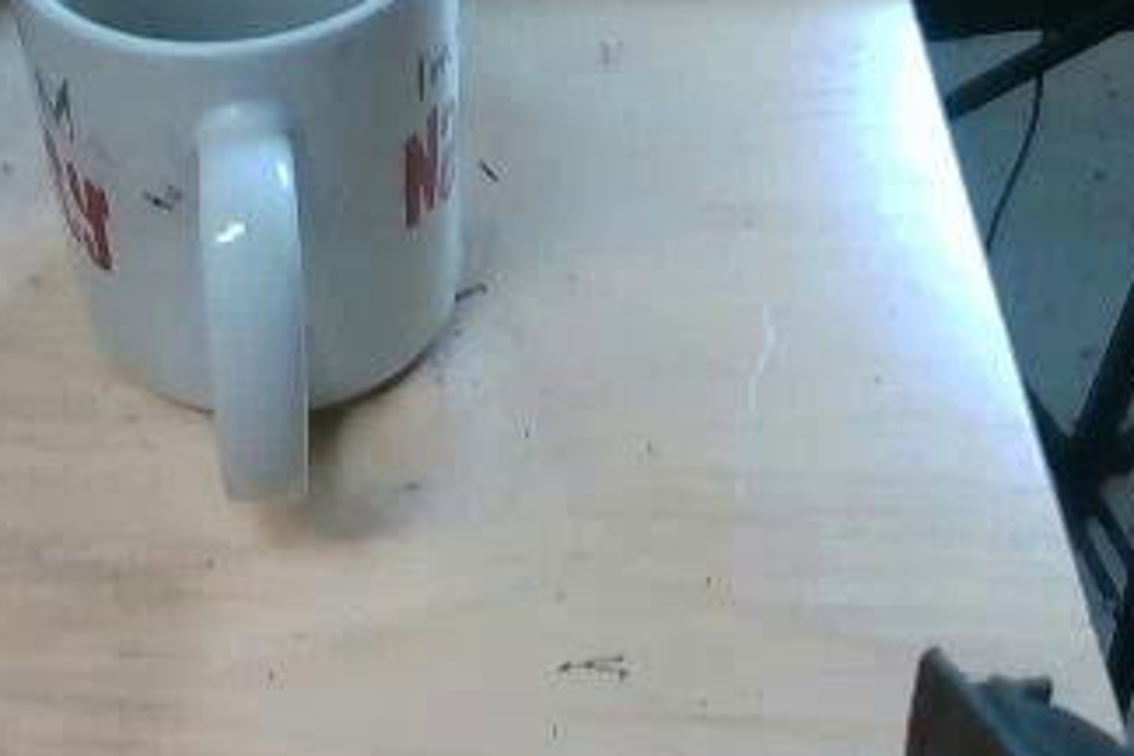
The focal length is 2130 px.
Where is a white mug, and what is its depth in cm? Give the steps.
Location: (232, 145)
Edge pixels: (42, 138), (455, 134)
Size in the image = sqrt((455 - 42)^2 + (138 - 134)^2) = 413 px
True size ≈ 7.6 cm
Depth = focal length * true size / size in the image = 2130 * 7.6 / 413 = 39.2 cm
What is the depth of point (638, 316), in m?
0.439
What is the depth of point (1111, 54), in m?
1.552
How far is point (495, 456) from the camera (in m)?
0.417
